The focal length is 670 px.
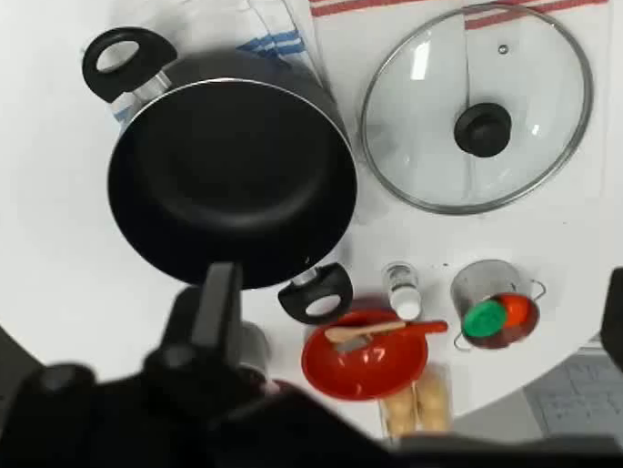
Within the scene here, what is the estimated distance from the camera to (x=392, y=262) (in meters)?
0.851

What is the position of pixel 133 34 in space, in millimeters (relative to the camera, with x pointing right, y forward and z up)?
(-152, 558, 170)

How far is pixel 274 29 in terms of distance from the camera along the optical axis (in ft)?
2.174

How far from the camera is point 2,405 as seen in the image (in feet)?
4.771

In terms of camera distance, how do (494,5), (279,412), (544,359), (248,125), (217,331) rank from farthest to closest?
(544,359) → (248,125) → (494,5) → (217,331) → (279,412)

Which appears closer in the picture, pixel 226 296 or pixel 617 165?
pixel 226 296

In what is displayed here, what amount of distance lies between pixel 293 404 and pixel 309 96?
0.547 meters

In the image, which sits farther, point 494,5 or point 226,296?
point 494,5

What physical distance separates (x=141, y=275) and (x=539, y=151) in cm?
50.2

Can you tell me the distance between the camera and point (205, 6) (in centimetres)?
64.9

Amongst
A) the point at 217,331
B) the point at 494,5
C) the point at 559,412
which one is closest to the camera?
the point at 217,331

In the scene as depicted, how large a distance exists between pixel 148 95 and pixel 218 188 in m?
0.192

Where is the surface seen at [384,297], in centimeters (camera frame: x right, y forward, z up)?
(9.5, 88.4, -8.3)

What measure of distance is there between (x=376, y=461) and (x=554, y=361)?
3.145 ft

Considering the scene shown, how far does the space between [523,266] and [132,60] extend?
54.9cm

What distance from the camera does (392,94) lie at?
0.712 m

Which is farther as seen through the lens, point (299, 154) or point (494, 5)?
point (299, 154)

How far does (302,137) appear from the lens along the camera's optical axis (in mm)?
736

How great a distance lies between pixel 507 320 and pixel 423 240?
0.137m

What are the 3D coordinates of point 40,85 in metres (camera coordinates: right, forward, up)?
(-0.284, 0.689, 0.156)

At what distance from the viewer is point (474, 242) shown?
0.837 m

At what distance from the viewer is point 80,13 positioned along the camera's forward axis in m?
0.647

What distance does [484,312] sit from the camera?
0.803m
